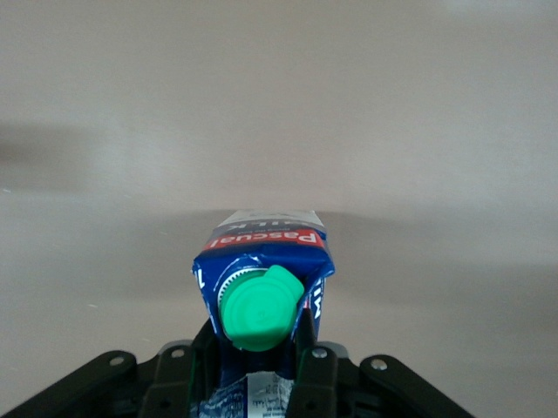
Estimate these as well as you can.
Operator: How much further away from here is the spot at pixel (527, 56) than the milk at pixel (261, 261)? Answer in cm.
Robot: Roughly 24.0cm.
Operator: Distance between the spot at pixel (114, 178) and the spot at pixel (101, 81) please
Answer in cm.
Robot: Around 10.9cm.
Operator: So how far is the milk at pixel (261, 261) from the spot at pixel (402, 367)? Answer in cm.
Robot: Close to 6.4cm.
Operator: Depth estimate for the spot at pixel (402, 367), please. Answer in cm.
Robot: The spot at pixel (402, 367) sits about 10.8cm away.
Operator: Range to the spot at pixel (23, 300)? Answer in cm.
Robot: It's about 38.7cm away.
Operator: Distance of the spot at pixel (94, 239) from the lens? Answer in cm.
Robot: Approximately 38.4cm.
Operator: Tell me the distance from the camera to the spot at pixel (114, 178). Answer in cm.
Robot: Somewhere near 37.9cm.
